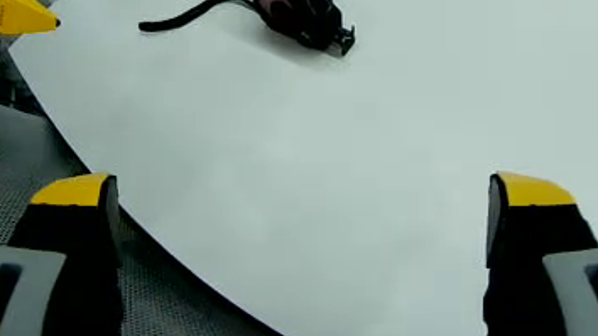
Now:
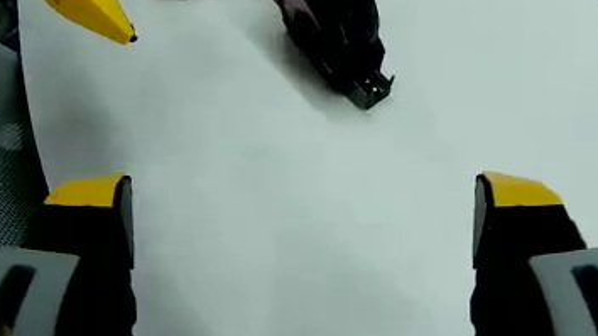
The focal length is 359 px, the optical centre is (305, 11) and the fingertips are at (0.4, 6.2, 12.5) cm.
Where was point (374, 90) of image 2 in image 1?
[344, 40]
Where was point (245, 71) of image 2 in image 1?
[243, 61]
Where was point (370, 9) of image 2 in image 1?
out of view
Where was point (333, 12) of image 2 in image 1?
out of view
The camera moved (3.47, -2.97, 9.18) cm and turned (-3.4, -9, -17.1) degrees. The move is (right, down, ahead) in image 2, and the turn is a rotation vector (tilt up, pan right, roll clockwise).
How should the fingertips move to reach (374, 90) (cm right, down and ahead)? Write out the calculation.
In image 1: (344, 40)
Lens distortion: small
Corrected for the turn = (344, 40) rotated by (3.4, 9, 17.1) degrees = (394, 38)
Parallax in y = 38 - 90 = -52 px
Pixels from centre = 38 - 11 = 27 px
Depth = (focal length × move down - pixels from centre × move ahead) / parallax = (359 × (-2.97) - 27 × 9.18) / (-52) = (-1066.23 - 247.86) / (-52) = -1314.09 / (-52) = 25.3 cm
Right of the camera ≈ 5.1 cm
Down from the camera ≈ 5.7 cm
From the fingertips = (right, down, depth) - fingertips = (5.1, 5.7, 25.3) - (0.4, 6.2, 12.5) = (4.7, -0.5, 12.8) cm
If I closed now, would that point be between the fingertips? no
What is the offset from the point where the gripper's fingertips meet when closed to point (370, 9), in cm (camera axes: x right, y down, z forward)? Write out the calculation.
In image 1: out of view, so can't triangulate
Depth ≈ 23.8 cm
Right of the camera = (x - centre x) × depth / focal length = (370 - 305) × 23.8 / 359 = 4.3 cm
Down from the camera = (y - centre y) × depth / focal length = (9 - 11) × 23.8 / 359 = -0.1 cm
From the fingertips = (right, down, depth) - fingertips = (4.3, -0.1, 23.8) - (0.4, 6.2, 12.5) = (3.9, -6.3, 11.3) cm
If I closed now, would that point be between the fingertips? no
